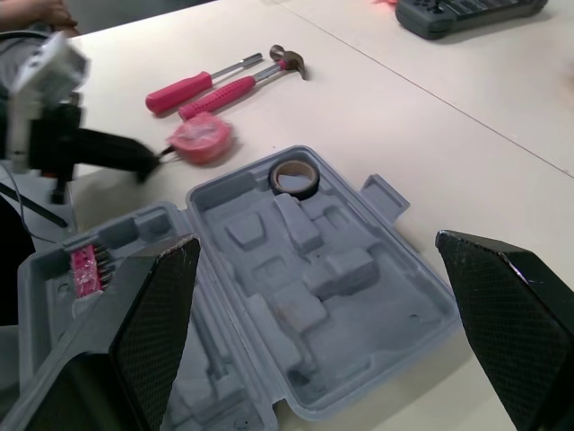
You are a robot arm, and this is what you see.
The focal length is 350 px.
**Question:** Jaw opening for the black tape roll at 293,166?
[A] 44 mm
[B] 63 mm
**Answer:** [A] 44 mm

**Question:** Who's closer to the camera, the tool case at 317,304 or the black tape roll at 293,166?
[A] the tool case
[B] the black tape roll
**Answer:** [A] the tool case

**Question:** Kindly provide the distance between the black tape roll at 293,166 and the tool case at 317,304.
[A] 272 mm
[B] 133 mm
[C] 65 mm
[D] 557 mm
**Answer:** [B] 133 mm

